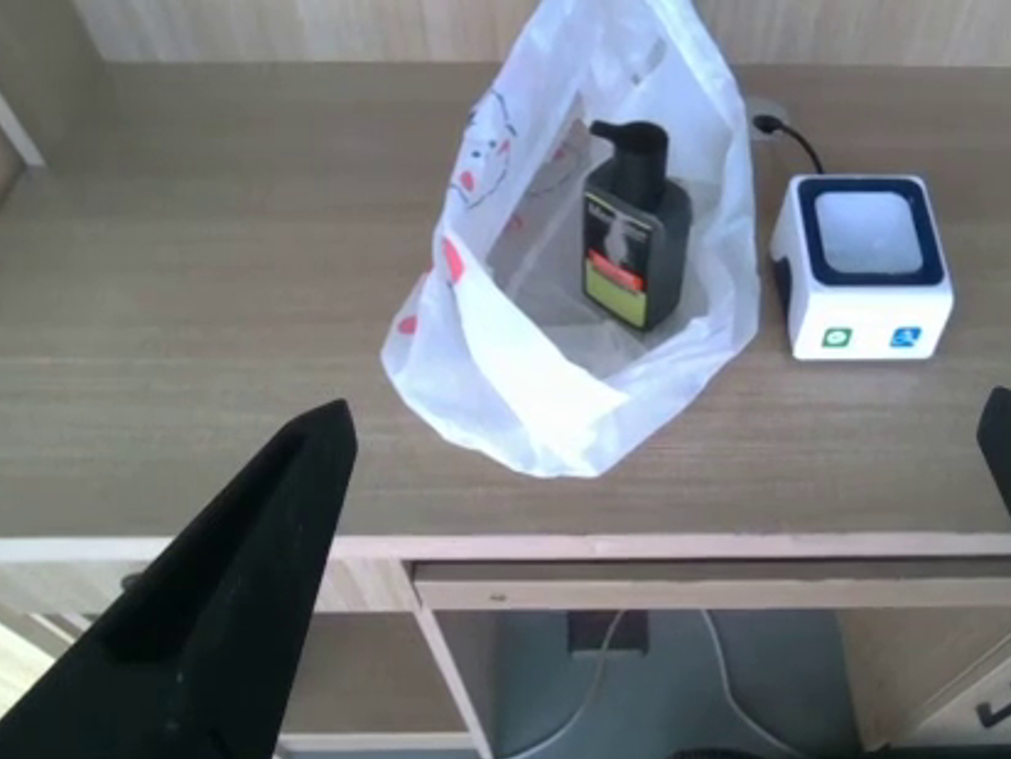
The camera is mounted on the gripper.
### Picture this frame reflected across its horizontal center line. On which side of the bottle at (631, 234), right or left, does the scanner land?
right

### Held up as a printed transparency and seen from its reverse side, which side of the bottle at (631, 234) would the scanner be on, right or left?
left

